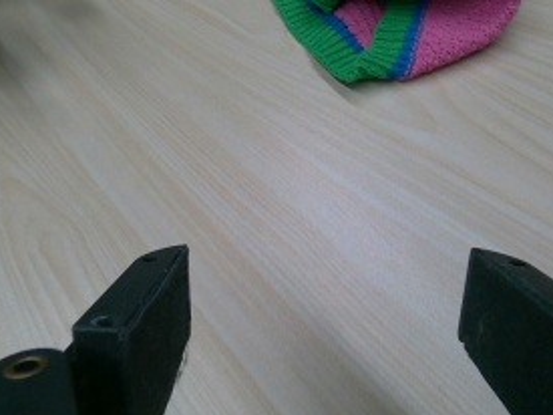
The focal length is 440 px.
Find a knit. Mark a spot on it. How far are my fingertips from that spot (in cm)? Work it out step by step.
Where the fingertips would meet: at (317, 267), depth: about 11.2 cm
Knit: at (377, 39), depth: about 22.3 cm
Ahead = object depth - fingertip depth = 22.3 - 11.2 = 11.1 cm
Right of the fingertips: about 3.9 cm
Down from the fingertips: about -11.0 cm
Straight-line distance = sqrt(ahead^2 + right^2 + down^2) = sqrt(11.1^2 + 3.9^2 + (-11.0)^2) = 16.1 cm
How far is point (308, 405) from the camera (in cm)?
14.9
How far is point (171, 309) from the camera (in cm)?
8.5
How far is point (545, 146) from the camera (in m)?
0.18
